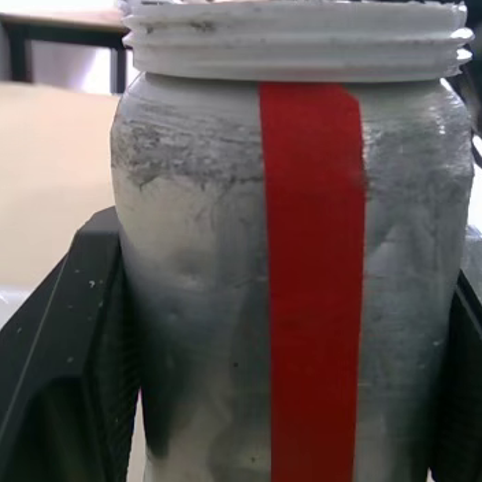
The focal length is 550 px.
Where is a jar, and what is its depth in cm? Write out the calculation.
Pixel: (201, 264)
Opposite edges: (123, 255), (463, 255)
Size in the image = 463 - 123 = 340 px
True size: about 4.2 cm
Depth = focal length * true size / size in the image = 550 * 4.2 / 340 = 6.8 cm
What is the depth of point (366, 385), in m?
0.063
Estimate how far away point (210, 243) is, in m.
0.061
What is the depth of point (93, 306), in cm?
6.6
